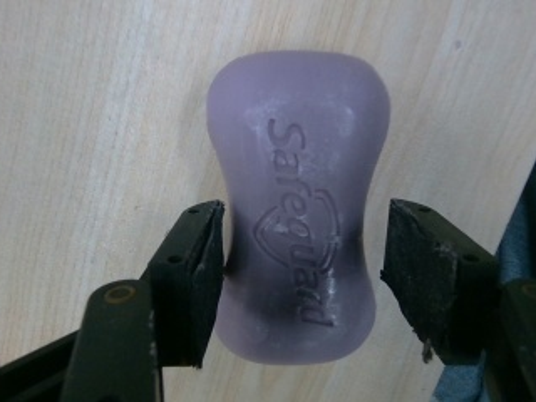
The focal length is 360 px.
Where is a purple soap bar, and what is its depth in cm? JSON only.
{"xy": [298, 103], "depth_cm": 7.8}
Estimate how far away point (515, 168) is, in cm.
12.9
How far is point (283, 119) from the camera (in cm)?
7.8
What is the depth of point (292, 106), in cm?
7.8
